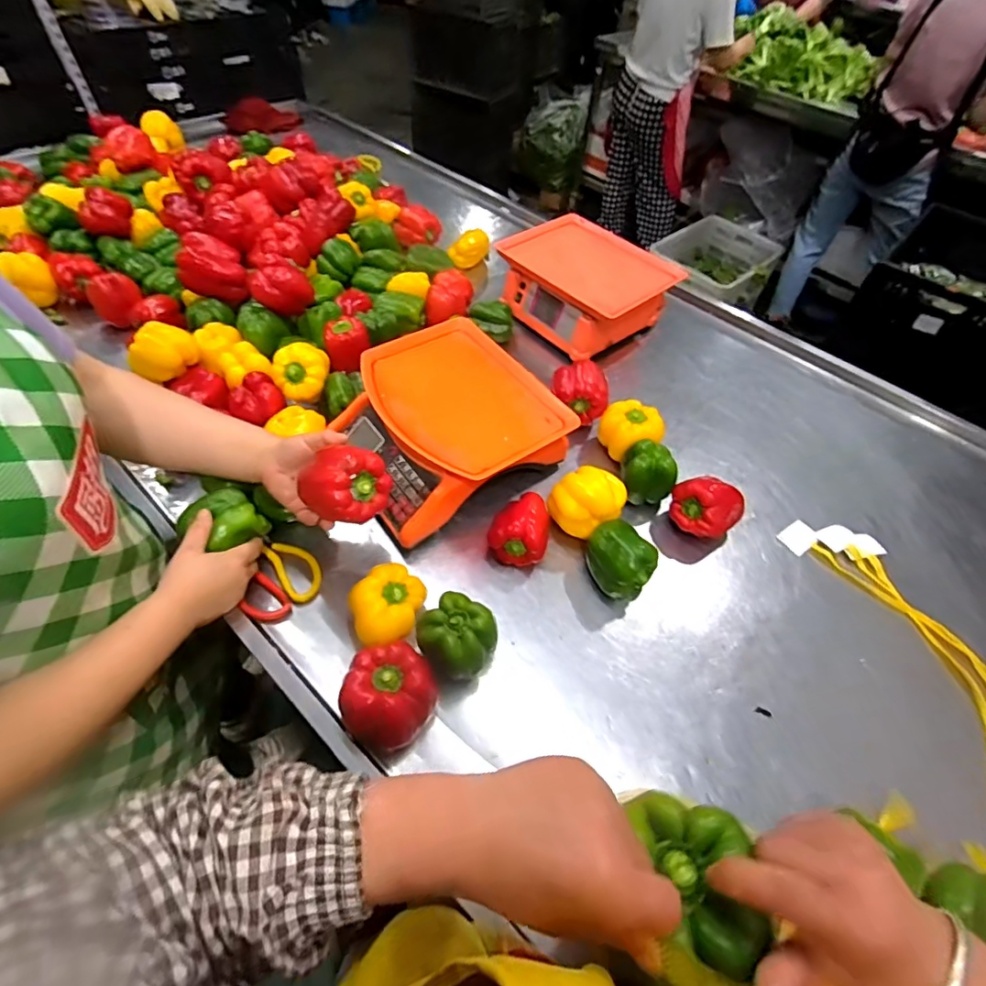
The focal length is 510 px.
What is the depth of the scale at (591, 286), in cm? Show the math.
Opposite edges: (510, 235), (647, 328)
True span ≈ 33.2 cm
Span in the image = √((647 - 510)² + (328 - 235)²) = 166 px
Depth = focal length · true span / span in the image = 510 · 33.2 / 166 = 102.0 cm
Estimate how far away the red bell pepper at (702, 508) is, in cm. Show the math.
Opposite edges: (668, 509), (745, 509)
True span ≈ 11.1 cm
Span in the image = 745 - 668 = 77 px
Depth = focal length · true span / span in the image = 510 · 11.1 / 77 = 73.5 cm
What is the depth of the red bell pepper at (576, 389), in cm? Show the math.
Opposite edges: (559, 367), (600, 416)
True span ≈ 10.7 cm
Span in the image = √((600 - 559)² + (416 - 367)²) = 64 px
Depth = focal length · true span / span in the image = 510 · 10.7 / 64 = 85.3 cm
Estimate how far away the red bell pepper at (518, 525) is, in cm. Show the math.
Opposite edges: (525, 492), (525, 568)
True span ≈ 10.5 cm
Span in the image = 568 - 492 = 76 px
Depth = focal length · true span / span in the image = 510 · 10.5 / 76 = 70.5 cm
